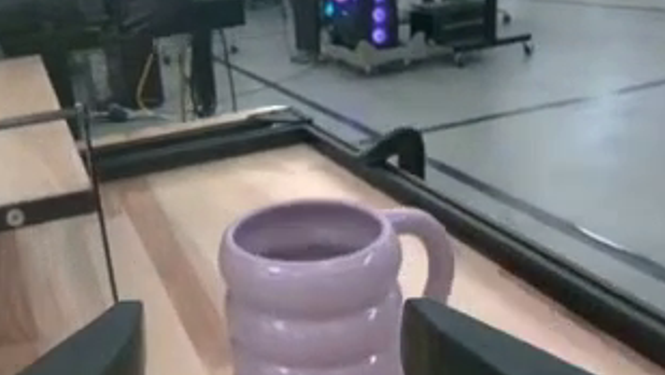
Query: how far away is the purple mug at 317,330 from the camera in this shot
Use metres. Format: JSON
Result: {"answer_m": 0.31}
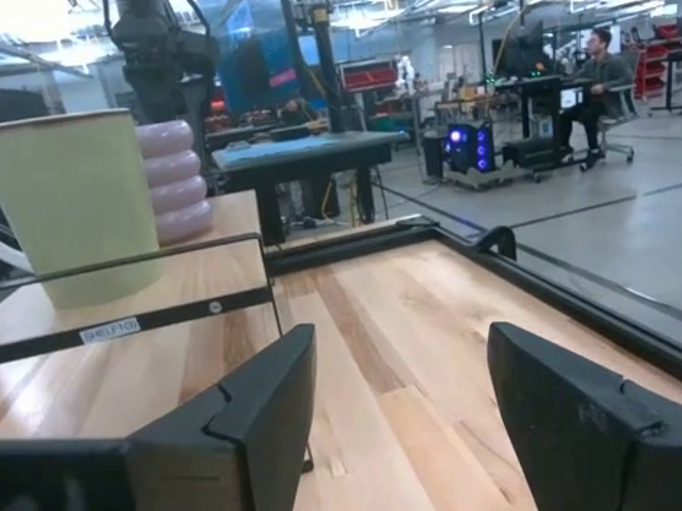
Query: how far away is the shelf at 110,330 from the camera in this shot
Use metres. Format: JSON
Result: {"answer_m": 0.29}
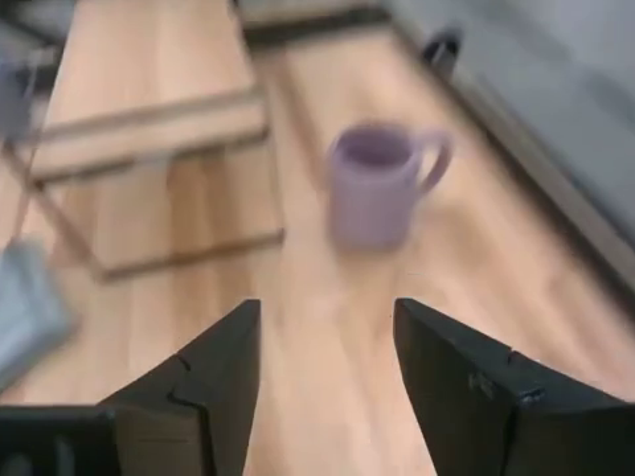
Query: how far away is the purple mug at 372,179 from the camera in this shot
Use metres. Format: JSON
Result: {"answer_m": 0.38}
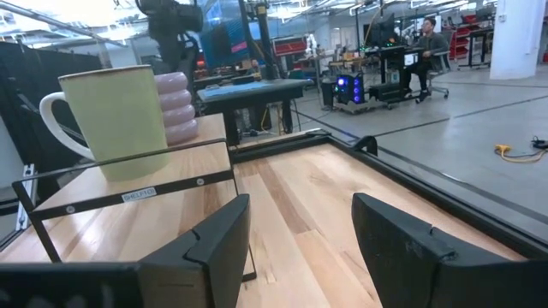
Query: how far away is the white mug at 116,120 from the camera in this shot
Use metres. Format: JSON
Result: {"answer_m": 0.29}
